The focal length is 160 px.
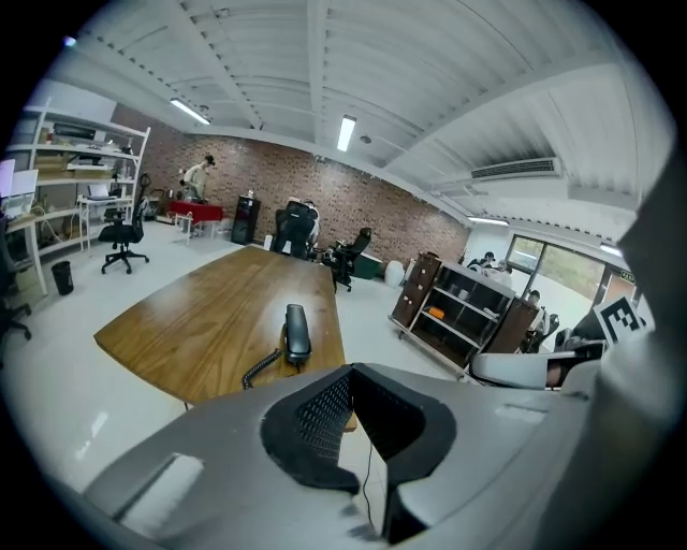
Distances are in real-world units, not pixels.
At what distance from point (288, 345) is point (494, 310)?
1.85 meters

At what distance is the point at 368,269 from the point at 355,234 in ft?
2.78

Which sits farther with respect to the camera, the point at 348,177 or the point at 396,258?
the point at 396,258

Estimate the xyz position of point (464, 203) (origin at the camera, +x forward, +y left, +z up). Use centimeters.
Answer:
(327.0, -291.3, 181.1)

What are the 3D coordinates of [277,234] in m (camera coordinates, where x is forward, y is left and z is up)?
(1.799, 0.810, 0.500)

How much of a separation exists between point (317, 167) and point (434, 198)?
285.2 cm

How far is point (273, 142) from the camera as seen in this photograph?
8.749 feet

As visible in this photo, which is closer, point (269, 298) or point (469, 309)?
point (269, 298)

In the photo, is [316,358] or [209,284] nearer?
[316,358]

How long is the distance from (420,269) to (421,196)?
2.87 metres

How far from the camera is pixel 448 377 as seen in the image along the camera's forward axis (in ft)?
4.14

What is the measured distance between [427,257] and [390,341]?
953mm

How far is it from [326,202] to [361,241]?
5.032 feet

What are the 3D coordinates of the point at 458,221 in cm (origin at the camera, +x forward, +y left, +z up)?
(380.8, -310.8, 152.0)

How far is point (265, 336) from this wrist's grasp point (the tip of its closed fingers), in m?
0.32

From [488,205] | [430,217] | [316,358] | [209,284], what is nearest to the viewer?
[316,358]

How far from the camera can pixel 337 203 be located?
10.898 feet

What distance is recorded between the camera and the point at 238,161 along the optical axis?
2713 millimetres

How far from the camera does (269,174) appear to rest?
2930 millimetres

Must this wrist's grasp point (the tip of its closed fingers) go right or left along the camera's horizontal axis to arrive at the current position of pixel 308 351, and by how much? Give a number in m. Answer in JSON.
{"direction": "left", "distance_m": 0.084}

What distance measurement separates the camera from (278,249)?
1.86m

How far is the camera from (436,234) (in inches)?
150.17

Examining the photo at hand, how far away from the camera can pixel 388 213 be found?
3505 millimetres

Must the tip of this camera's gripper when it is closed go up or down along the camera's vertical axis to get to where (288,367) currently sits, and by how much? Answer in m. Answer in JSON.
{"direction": "down", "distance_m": 0.131}

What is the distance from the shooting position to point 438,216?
3.68 meters

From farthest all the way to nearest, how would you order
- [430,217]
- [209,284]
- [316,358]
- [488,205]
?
[430,217] > [488,205] > [209,284] > [316,358]

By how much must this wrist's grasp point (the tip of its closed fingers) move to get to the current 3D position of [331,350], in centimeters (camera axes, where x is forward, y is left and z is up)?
(26.8, 4.4, -12.9)
